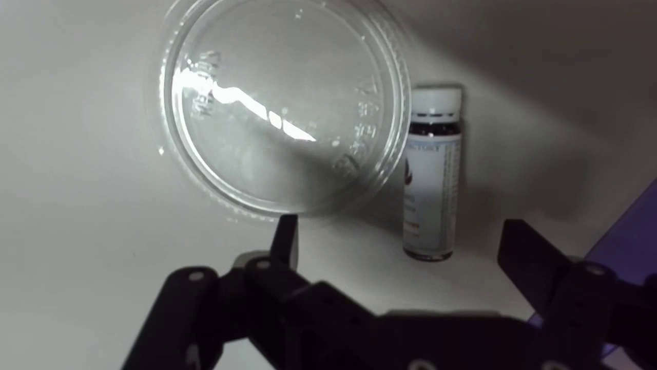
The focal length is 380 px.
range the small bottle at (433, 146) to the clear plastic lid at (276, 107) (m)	0.077
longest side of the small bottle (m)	0.080
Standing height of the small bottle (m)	0.020
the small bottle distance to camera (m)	0.169
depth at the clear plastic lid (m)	0.183
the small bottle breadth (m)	0.024
